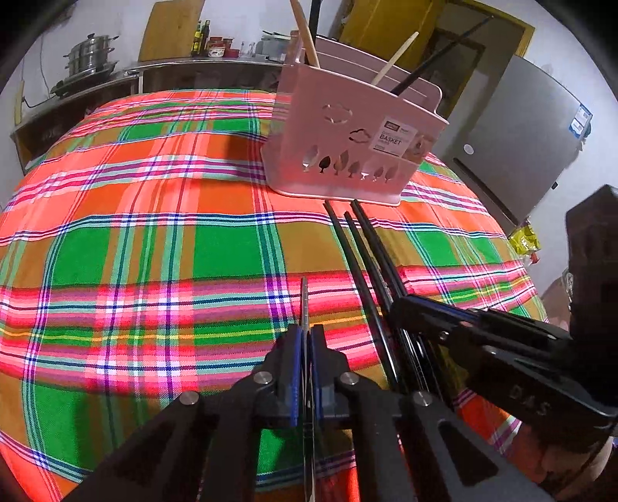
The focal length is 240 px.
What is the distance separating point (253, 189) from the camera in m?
0.18

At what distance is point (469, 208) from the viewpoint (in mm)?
309

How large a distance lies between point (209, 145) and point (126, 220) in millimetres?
124

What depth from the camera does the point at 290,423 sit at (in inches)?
2.69

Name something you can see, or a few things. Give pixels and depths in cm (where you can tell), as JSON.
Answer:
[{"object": "thin silvery chopstick", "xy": [304, 301], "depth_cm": 13.7}, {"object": "pink utensil basket", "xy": [348, 155], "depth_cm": 18.0}, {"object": "grey fridge", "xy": [518, 147]}, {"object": "plaid tablecloth", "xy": [155, 239], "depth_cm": 13.1}, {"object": "steel pot", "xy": [91, 54]}]

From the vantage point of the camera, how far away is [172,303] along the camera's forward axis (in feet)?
0.38

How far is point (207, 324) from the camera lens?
0.380ft

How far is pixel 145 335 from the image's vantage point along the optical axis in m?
0.10

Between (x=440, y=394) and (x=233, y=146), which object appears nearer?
(x=440, y=394)

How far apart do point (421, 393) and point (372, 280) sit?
0.343 feet

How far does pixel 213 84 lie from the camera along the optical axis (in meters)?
1.06

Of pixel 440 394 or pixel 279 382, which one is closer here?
pixel 279 382

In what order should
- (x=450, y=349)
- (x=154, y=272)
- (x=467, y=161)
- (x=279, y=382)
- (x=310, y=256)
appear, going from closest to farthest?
(x=279, y=382)
(x=450, y=349)
(x=154, y=272)
(x=310, y=256)
(x=467, y=161)

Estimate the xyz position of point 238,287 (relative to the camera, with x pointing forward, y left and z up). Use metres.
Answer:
(0.133, 0.039, -0.010)

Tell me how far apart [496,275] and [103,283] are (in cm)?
37.7

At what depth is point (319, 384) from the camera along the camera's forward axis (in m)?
0.08

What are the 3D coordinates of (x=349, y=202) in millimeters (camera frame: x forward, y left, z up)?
(217, -41, 65)

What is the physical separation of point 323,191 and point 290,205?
0.126 ft
